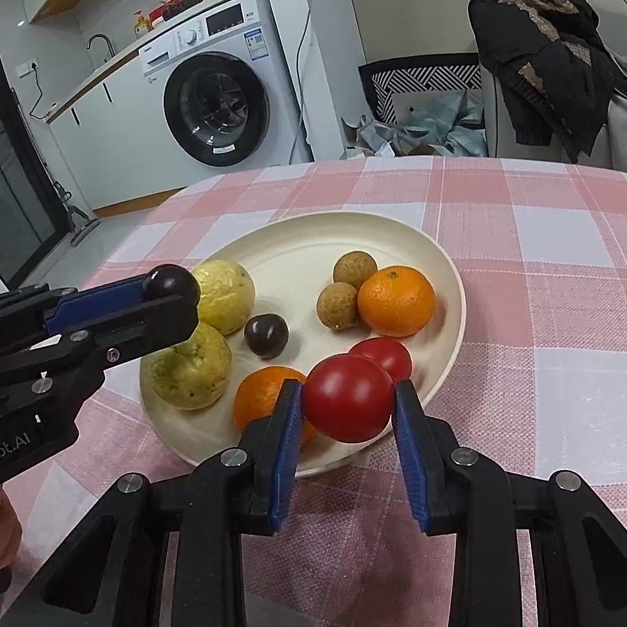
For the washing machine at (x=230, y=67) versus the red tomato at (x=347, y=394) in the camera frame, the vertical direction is up.
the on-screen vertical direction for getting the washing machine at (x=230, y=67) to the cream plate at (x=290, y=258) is down
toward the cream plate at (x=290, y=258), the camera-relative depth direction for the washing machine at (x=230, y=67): closer
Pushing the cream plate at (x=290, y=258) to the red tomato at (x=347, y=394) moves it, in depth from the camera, closer
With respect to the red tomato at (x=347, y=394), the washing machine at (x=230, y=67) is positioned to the left in the frame.
